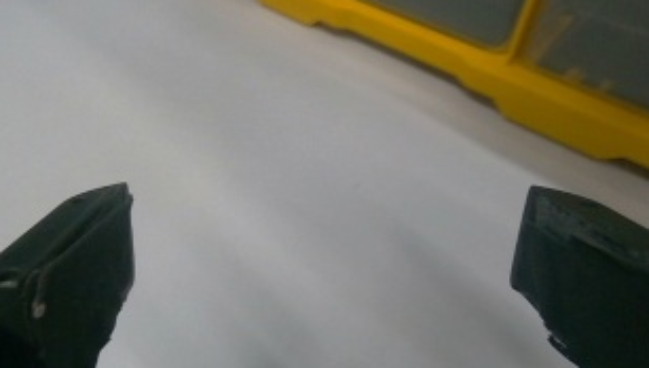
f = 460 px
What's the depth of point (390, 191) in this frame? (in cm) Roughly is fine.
22 cm
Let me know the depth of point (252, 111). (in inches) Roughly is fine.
10 in
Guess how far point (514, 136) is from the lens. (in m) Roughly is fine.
0.25 m
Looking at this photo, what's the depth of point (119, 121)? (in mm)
254 mm
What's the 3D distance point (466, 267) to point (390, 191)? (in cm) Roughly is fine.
5 cm
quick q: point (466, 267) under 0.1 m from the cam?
no
